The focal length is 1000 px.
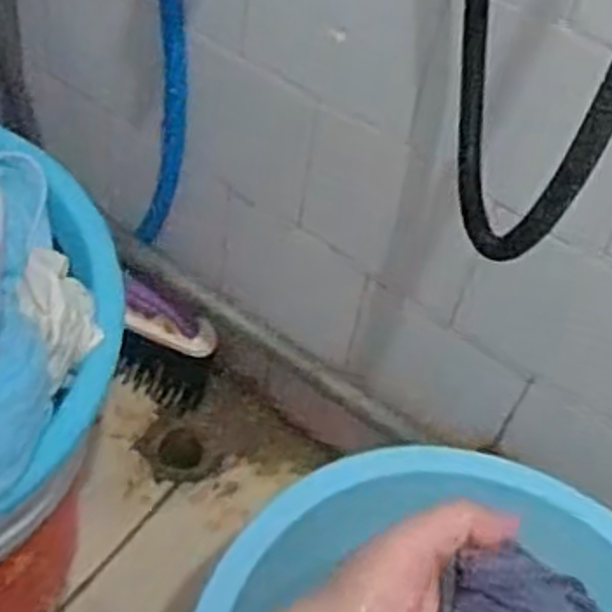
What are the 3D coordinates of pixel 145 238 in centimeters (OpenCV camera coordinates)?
(-15.9, -6.8, 97.5)

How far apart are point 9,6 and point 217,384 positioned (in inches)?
18.55

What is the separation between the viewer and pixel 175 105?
849 mm

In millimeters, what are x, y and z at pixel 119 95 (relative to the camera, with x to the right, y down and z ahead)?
(-171, -194, 890)

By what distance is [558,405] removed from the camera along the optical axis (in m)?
0.822

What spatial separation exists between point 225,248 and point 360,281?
0.492ft

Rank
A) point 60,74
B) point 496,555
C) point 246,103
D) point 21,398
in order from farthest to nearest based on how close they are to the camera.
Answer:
1. point 60,74
2. point 246,103
3. point 21,398
4. point 496,555

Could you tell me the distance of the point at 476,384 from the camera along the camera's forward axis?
85.6 cm

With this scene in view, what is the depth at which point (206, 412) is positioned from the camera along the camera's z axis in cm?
110.5

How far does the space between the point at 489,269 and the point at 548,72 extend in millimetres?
195

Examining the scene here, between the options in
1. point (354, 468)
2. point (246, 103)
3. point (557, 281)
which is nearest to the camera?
point (354, 468)

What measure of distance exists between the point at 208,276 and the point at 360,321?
0.541ft

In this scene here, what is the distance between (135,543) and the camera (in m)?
1.032

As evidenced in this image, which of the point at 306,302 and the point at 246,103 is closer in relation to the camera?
the point at 246,103

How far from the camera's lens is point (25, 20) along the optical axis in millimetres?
858

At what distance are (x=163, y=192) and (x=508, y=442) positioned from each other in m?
0.377

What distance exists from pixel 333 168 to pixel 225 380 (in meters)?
0.387

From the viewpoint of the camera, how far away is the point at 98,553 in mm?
1018

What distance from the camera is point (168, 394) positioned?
110.3 cm

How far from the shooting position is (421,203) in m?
0.752

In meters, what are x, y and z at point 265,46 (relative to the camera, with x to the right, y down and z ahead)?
(-0.031, -0.199, 0.750)

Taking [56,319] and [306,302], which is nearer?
[56,319]
